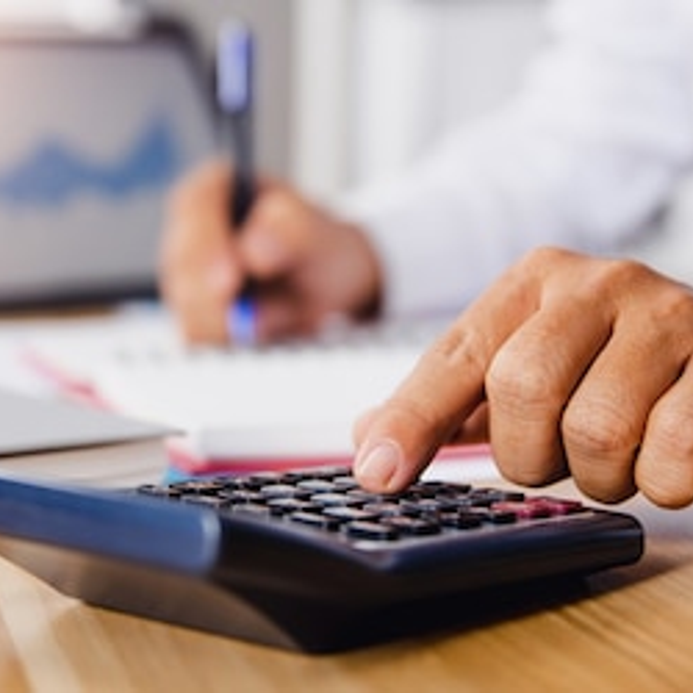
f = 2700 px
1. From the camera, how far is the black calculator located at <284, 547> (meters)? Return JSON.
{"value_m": 0.665}
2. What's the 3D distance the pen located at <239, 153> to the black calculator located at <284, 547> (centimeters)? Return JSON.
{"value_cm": 56.2}
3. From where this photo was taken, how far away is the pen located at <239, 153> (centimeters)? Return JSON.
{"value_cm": 121.0}
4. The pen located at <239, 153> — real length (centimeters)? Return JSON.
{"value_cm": 14.3}
